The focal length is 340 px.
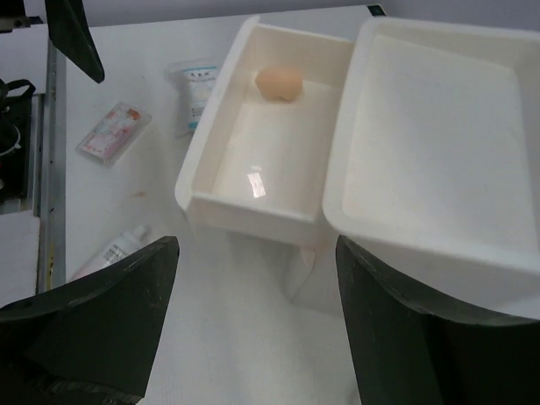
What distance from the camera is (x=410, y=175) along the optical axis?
0.969ft

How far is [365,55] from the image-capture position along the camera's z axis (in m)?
0.35

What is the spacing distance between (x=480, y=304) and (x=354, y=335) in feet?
0.77

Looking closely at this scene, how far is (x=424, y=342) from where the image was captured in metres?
0.07

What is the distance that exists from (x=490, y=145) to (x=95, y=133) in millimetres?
554

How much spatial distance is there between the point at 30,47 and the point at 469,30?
73.9 cm

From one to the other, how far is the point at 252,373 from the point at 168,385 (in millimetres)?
102

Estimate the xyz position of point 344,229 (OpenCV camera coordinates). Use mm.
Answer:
(55, 20, 253)

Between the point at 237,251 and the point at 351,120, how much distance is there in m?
0.27

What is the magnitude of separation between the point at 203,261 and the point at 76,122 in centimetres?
33.6

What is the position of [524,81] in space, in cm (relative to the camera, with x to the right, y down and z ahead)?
(26.5, -12.6, 35.4)

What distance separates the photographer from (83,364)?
0.08 m

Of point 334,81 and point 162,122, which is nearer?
point 334,81

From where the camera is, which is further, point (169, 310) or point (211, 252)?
point (211, 252)

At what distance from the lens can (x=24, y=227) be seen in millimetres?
487

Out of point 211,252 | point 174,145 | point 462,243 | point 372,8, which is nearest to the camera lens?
point 462,243

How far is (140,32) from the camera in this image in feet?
2.30

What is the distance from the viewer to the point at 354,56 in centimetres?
34.8

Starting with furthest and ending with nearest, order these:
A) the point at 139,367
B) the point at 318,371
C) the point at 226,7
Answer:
the point at 226,7 → the point at 318,371 → the point at 139,367

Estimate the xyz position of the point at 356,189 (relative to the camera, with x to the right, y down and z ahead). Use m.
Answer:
(0.071, -0.010, 0.282)

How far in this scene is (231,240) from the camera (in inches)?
19.97

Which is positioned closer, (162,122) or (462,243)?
(462,243)

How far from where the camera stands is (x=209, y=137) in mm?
323
